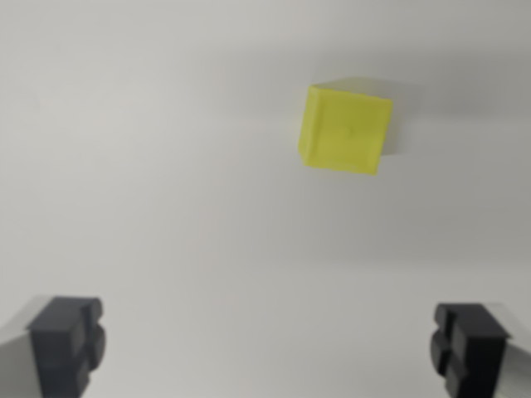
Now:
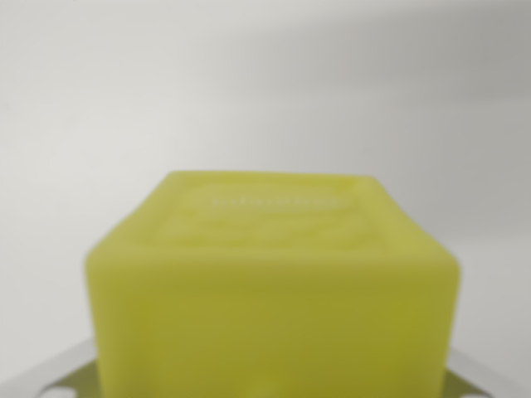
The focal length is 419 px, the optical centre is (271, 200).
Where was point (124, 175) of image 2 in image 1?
[172, 140]
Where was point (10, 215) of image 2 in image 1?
[42, 167]
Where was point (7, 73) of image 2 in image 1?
[65, 14]
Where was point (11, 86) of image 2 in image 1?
[67, 28]
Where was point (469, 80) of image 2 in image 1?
out of view
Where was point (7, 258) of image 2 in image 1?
[31, 212]
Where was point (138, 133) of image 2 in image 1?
[195, 97]
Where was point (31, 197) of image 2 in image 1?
[68, 150]
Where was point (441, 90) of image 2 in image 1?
[505, 97]
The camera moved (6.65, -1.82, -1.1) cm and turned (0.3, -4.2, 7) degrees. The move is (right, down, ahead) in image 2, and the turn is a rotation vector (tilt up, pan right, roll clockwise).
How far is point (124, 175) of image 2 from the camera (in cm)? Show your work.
Same point in image 1: (172, 140)
Lens distortion: small
With the camera's turn undone = (172, 140) rotated by (-0.3, 4.2, -7) degrees = (198, 154)
Disparity in x = 198 - 124 = 74 px
Pixels from centre = 198 - 271 = -73 px
Depth = (focal length * move right - pixels from centre * move ahead) / disparity = (419 * 6.65 - (-73) * (-1.1)) / 74 = (2786.35 - 80.3) / 74 = 2706.05 / 74 = 36.6 cm
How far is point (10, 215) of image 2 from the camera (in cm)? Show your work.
Same point in image 1: (42, 167)
Lens distortion: small
With the camera's turn undone = (42, 167) rotated by (-0.3, 4.2, -7) degrees = (78, 196)
Disparity in x = 78 - 10 = 68 px
Pixels from centre = 78 - 271 = -193 px
Depth = (focal length * move right - pixels from centre * move ahead) / disparity = (419 * 6.65 - (-193) * (-1.1)) / 68 = (2786.35 - 212.3) / 68 = 2574.05 / 68 = 37.9 cm
